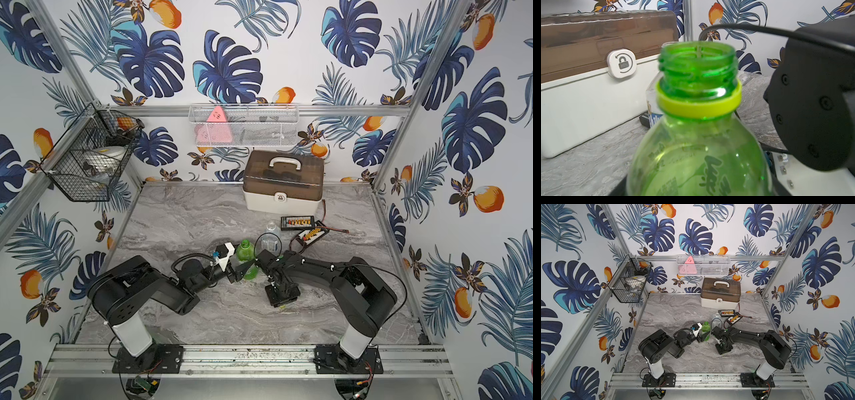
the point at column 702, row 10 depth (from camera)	28.6 inches
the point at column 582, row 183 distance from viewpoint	10.2 inches
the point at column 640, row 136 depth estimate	13.5 inches
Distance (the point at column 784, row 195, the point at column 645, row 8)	26.9 inches
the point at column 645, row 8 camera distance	23.9 inches
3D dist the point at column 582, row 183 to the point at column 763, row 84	20.1 inches
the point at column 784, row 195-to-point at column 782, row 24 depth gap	19.2 inches
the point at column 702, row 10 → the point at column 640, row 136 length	24.0 inches
